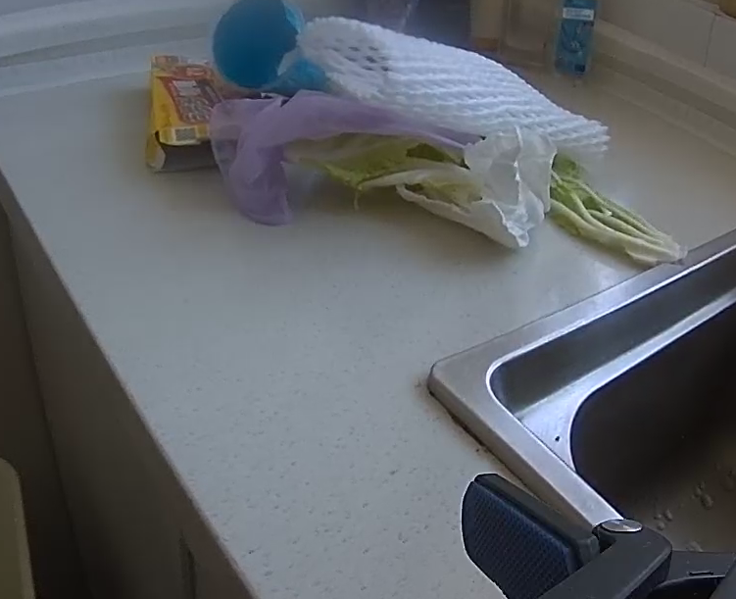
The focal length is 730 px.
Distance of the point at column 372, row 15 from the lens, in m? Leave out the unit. 0.623
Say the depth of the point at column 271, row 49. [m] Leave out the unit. 0.448
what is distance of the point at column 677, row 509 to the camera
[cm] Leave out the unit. 46.9
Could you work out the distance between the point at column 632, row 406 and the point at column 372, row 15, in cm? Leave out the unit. 41.3
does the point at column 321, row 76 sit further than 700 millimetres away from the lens no
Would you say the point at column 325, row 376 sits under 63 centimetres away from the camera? yes
